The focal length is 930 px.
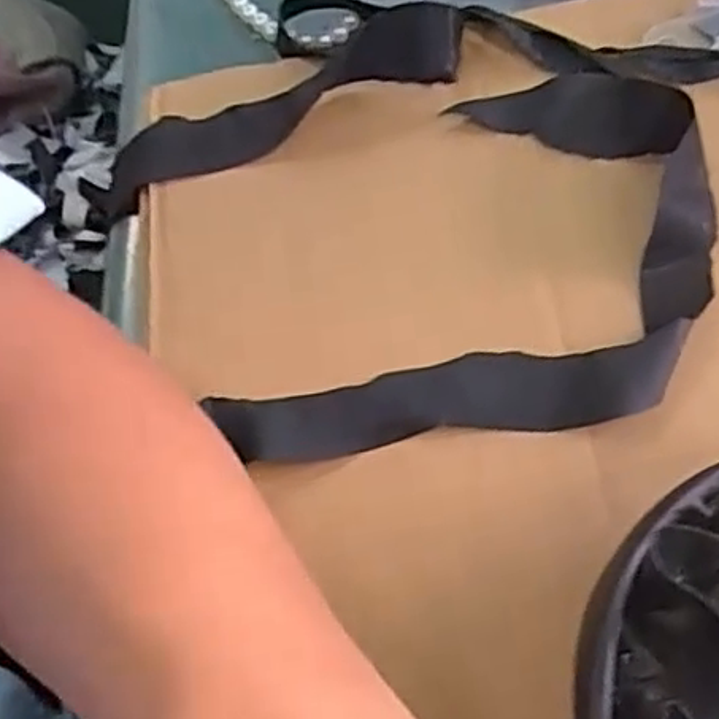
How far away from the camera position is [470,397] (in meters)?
0.277

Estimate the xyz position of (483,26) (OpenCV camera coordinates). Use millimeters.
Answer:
(47, -126, 340)

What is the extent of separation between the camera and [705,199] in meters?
0.284

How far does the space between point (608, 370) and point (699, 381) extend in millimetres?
27

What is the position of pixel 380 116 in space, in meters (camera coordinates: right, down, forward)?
(0.008, -0.087, 0.328)

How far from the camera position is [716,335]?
26.5 centimetres

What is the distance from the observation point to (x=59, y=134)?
1.357 m

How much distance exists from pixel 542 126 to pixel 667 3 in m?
0.076

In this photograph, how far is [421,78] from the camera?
1.090 ft

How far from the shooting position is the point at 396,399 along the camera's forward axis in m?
0.281

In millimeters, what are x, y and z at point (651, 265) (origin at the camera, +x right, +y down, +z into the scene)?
(92, -30, 280)

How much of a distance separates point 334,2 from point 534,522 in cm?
21.5

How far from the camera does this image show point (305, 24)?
379mm

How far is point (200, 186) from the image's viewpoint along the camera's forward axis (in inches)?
13.41

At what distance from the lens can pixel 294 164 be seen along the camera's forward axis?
0.332 metres
